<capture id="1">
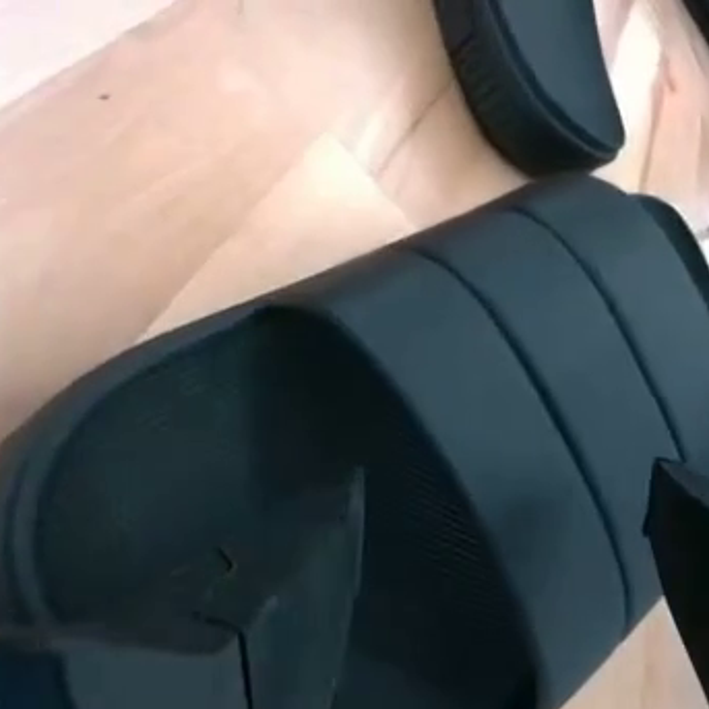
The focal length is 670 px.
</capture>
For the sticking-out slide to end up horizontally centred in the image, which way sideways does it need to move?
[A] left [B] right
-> A
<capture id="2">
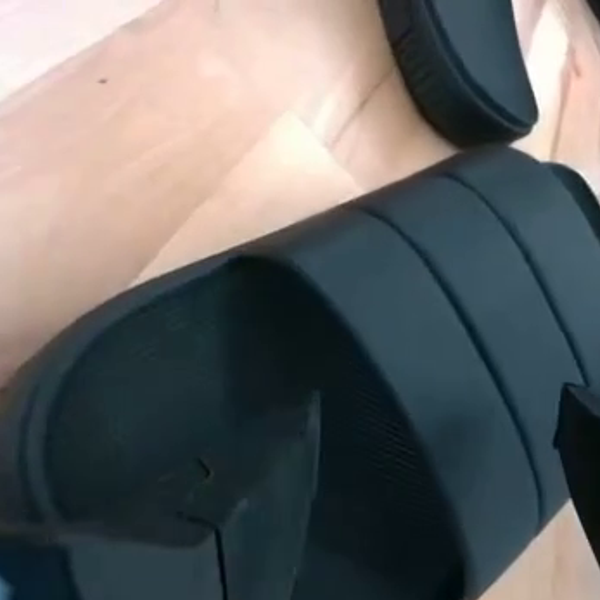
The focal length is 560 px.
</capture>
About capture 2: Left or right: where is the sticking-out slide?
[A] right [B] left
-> A
